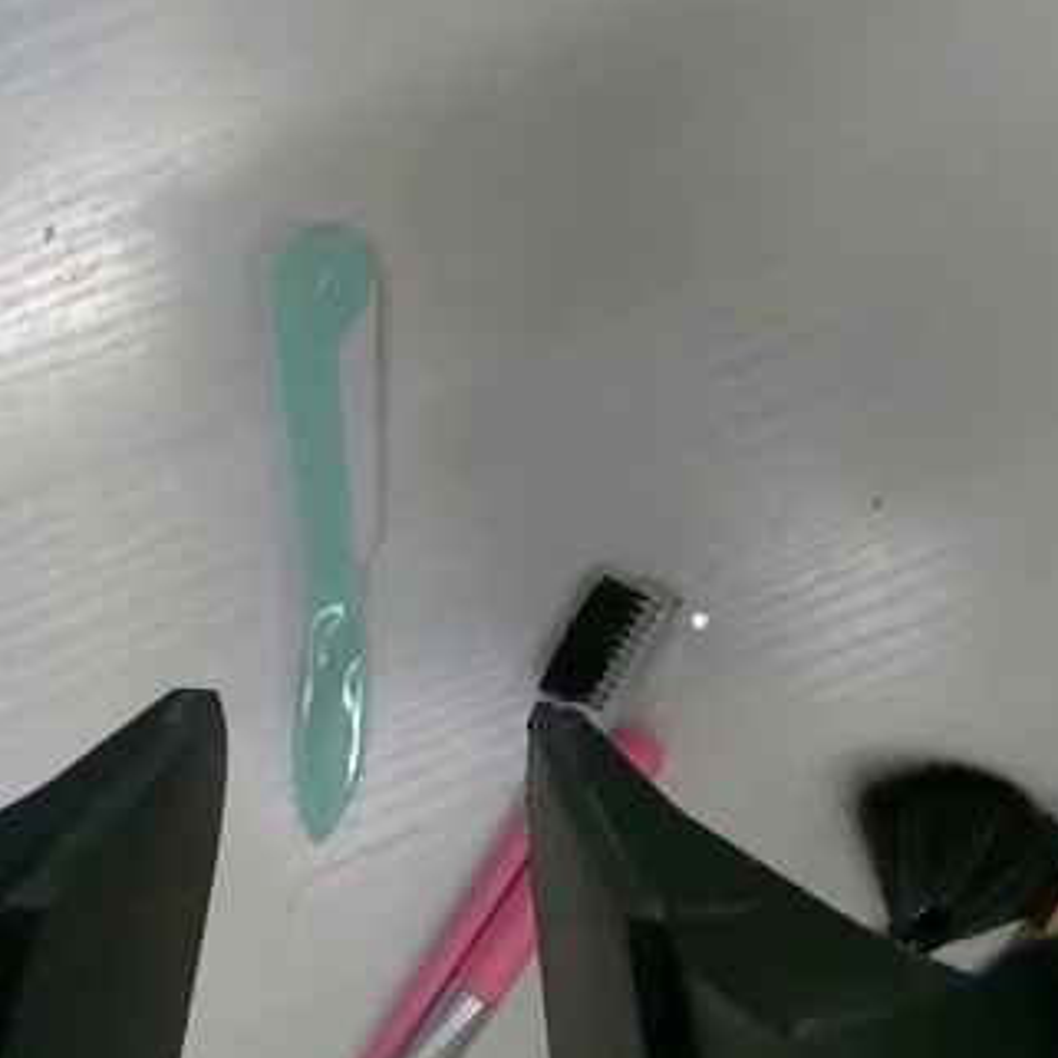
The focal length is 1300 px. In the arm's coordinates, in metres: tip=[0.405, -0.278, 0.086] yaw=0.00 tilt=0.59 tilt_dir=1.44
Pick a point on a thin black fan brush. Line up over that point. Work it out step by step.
Thin black fan brush: at (970, 858)
Going straight down, the gripper lands at: (347, 558)
Gap right in the picture ≈ 0.115 m
Gap up in the picture ≈ -0.059 m
Picture right, in the arm's axes = (cos(yaw), sin(yaw)) = (cos(0.00), sin(0.00)) = (1.000, 0.000)
Picture up, in the arm's axes = (-sin(yaw), cos(yaw)) = (0.000, 1.000)
Move = gap right × picture right + gap up × picture up = 0.115 × (1.000, 0.000) + (-0.059) × (0.000, 1.000) = (0.115, -0.059) m
New position = tip + move = (0.405, -0.278) + (0.115, -0.059) = (0.520, -0.337) m
Length of the move = √(0.115² + (-0.059)²) = 0.129 m
Already lined up (within 0.02 m)? 0.129 ≥ 0.02, so no
